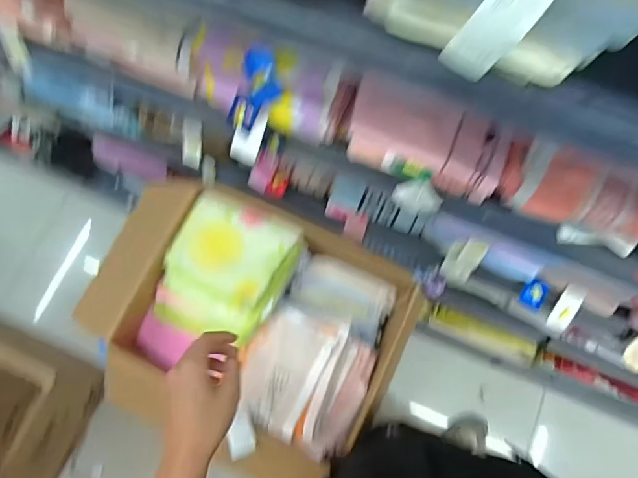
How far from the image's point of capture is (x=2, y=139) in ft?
4.699

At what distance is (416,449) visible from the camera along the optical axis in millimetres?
457

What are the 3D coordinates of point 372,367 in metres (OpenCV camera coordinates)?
(0.086, 0.206, 0.687)

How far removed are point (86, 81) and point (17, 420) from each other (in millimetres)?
833

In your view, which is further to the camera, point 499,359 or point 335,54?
point 499,359

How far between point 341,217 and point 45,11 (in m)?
0.548

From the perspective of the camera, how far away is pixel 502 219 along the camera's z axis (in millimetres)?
596

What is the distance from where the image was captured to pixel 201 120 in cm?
76.9

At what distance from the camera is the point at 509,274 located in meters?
0.719

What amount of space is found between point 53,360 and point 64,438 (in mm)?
231

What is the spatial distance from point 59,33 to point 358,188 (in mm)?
518

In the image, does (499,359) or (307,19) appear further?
(499,359)

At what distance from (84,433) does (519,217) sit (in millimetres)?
1361

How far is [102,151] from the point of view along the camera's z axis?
1.139 m

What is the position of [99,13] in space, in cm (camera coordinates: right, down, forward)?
(-28.7, -29.4, 56.7)

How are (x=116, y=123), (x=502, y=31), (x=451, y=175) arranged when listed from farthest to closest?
(x=116, y=123) → (x=451, y=175) → (x=502, y=31)

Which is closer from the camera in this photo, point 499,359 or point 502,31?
point 502,31

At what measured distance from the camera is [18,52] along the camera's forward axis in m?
0.699

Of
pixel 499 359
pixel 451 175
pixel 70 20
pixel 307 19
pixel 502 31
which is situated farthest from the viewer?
pixel 499 359

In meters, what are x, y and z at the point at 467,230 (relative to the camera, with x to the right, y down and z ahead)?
(0.226, -0.013, 0.659)

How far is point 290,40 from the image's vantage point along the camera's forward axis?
476 mm

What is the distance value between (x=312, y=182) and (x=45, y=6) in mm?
469

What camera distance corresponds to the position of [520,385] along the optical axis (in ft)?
4.554
